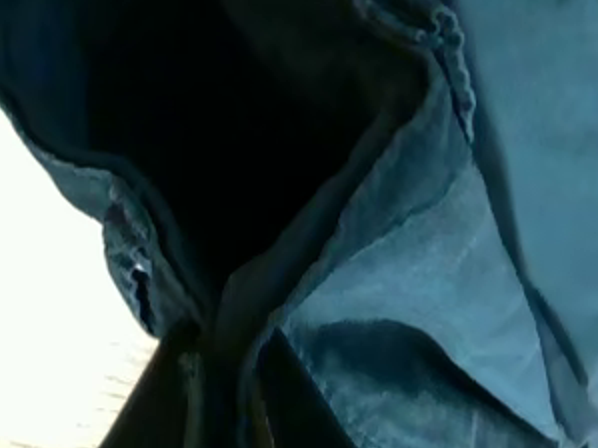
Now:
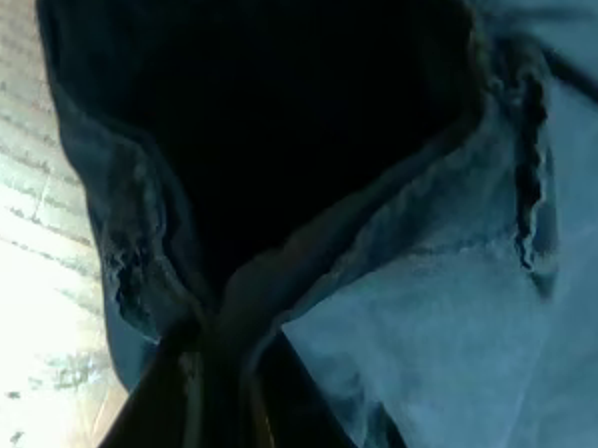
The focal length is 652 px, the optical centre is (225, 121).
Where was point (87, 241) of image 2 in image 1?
out of view
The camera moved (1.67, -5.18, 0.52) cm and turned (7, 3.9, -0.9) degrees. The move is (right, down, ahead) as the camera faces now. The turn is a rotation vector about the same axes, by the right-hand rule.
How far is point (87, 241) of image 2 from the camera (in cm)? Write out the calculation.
Match in image 1: out of view, so can't triangulate
Estimated depth ≈ 17.4 cm
